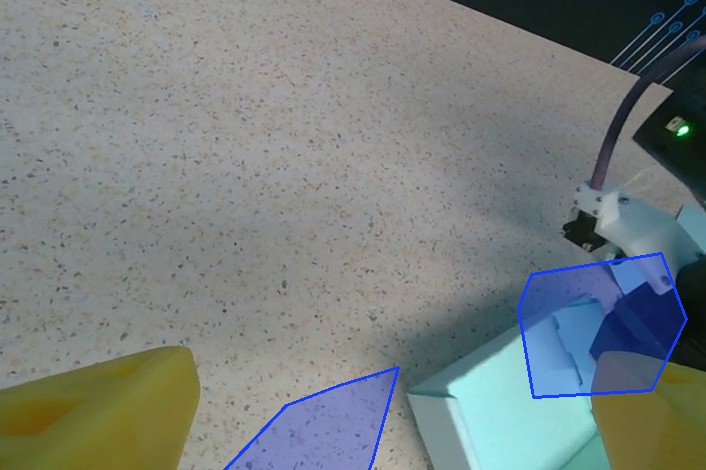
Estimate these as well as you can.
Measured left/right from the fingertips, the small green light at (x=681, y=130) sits 13.2 cm right.
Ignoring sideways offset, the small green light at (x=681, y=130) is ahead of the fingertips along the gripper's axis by 14.4 cm.
